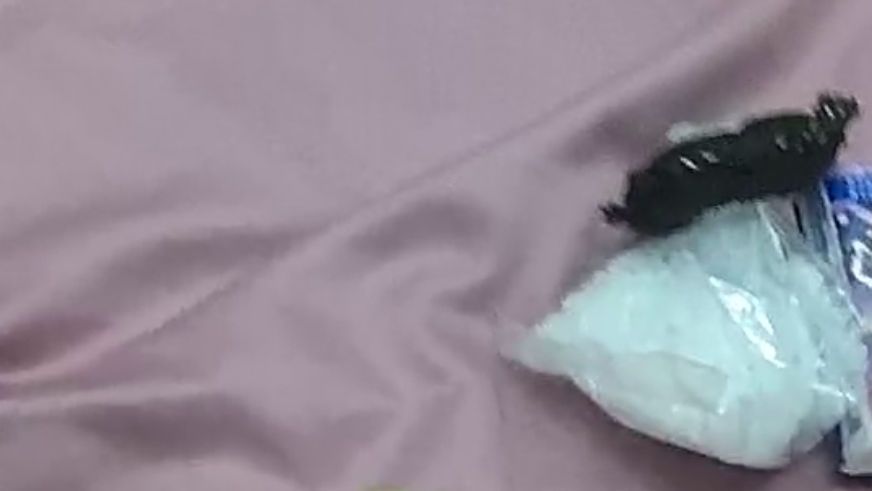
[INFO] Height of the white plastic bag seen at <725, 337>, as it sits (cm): 3
